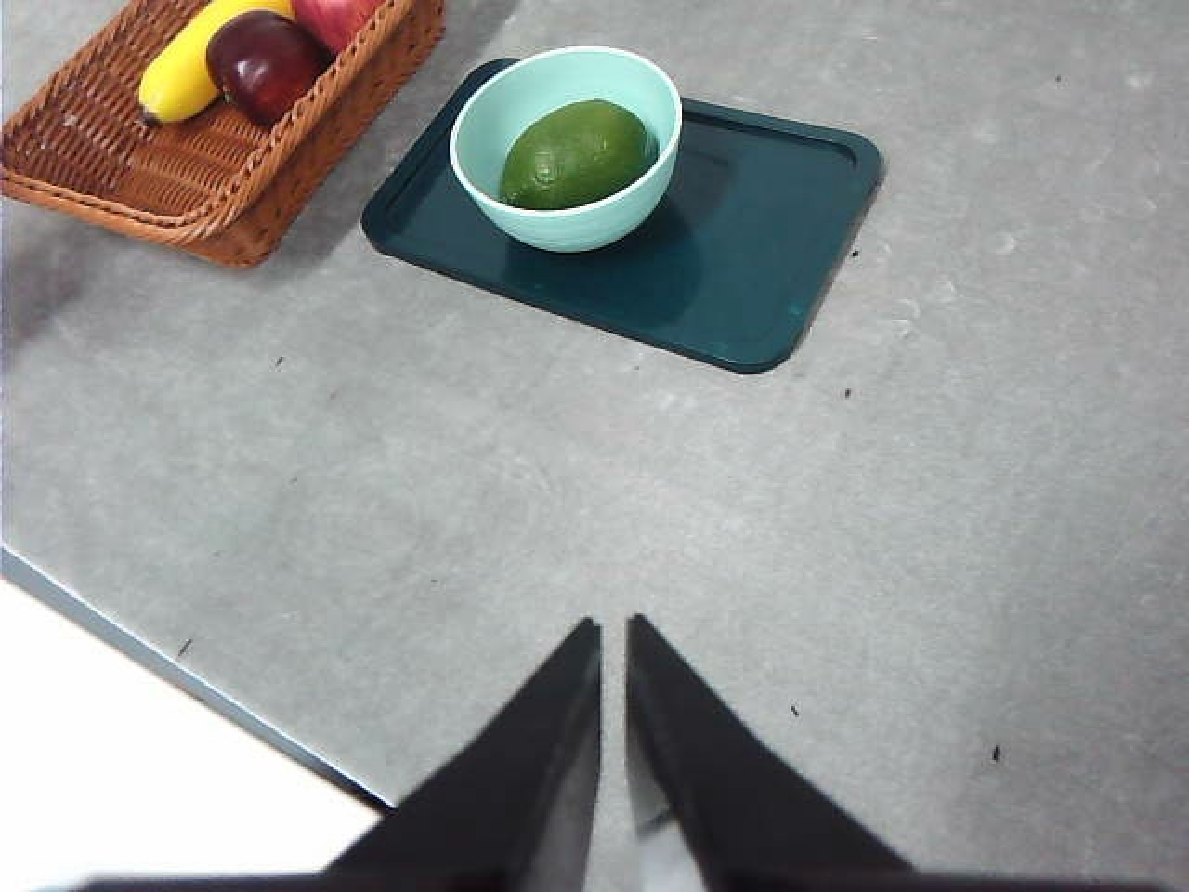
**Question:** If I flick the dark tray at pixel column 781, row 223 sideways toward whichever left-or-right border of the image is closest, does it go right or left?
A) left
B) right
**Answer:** B) right

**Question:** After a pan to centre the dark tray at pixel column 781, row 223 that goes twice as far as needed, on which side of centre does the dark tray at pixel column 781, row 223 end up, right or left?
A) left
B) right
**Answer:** A) left

